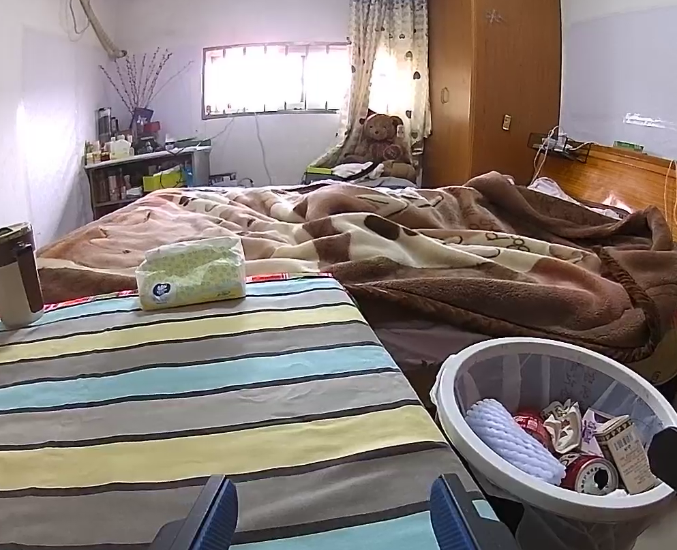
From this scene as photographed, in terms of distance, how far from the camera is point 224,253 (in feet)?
1.707

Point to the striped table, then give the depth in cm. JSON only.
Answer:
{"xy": [103, 413], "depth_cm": 29.0}

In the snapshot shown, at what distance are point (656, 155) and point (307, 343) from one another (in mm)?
1745

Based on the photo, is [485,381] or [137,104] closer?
[485,381]

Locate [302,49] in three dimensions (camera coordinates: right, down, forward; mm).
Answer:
(-234, -1559, 2555)

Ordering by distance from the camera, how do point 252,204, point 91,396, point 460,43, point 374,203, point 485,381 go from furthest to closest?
point 460,43 > point 252,204 > point 374,203 > point 485,381 > point 91,396

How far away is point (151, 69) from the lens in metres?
2.412

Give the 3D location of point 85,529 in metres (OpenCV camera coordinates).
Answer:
(-0.154, 0.141, 0.182)

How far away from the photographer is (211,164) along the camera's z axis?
2.708 metres

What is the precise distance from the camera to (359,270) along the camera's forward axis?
755mm

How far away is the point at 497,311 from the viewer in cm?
65.6

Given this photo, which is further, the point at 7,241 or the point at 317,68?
the point at 317,68

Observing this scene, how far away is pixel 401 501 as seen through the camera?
218 millimetres

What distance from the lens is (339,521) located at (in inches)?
8.06

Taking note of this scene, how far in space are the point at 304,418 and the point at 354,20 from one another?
2.770m

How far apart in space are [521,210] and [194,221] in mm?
941

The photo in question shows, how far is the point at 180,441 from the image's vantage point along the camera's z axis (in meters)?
0.265

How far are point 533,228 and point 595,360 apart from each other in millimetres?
815
